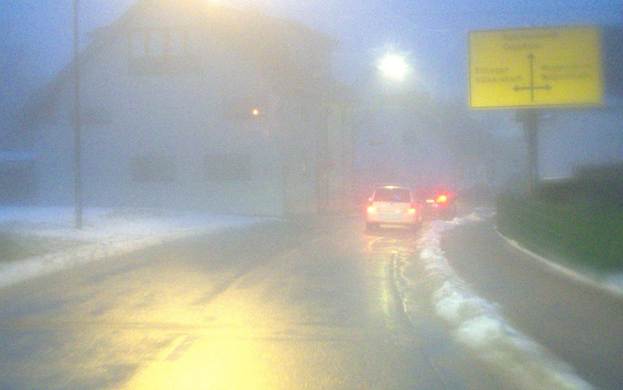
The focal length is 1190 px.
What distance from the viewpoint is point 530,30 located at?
81.8ft

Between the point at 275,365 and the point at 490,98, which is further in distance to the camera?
the point at 490,98

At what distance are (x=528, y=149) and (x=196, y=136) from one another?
2813 cm

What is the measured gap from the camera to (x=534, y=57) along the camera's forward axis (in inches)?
983

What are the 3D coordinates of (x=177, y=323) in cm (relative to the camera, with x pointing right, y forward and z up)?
(-137, 1213, -129)

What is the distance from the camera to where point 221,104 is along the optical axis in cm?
5137

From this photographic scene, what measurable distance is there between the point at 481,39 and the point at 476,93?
114cm

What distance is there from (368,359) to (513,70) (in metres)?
15.8

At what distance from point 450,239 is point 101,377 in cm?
1718

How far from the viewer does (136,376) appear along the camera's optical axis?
29.3 ft

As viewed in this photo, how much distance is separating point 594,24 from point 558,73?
1229 millimetres

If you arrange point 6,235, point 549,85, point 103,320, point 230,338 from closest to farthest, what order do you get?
point 230,338 < point 103,320 < point 6,235 < point 549,85

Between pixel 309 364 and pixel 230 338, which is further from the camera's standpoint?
pixel 230 338

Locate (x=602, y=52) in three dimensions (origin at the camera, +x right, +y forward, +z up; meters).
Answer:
(6.02, 24.61, 2.93)

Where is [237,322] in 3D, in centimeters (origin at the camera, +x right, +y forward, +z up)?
(-77, 1237, -131)

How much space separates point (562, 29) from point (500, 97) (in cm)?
188

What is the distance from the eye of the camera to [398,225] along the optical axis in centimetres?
3625

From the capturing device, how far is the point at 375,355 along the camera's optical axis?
10288mm

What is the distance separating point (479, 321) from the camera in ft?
38.6

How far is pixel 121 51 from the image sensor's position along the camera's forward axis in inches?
2063

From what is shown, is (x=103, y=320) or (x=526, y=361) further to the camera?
(x=103, y=320)

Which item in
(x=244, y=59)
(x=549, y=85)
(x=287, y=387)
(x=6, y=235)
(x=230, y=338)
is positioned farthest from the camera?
(x=244, y=59)

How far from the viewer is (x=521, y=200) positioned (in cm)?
2528
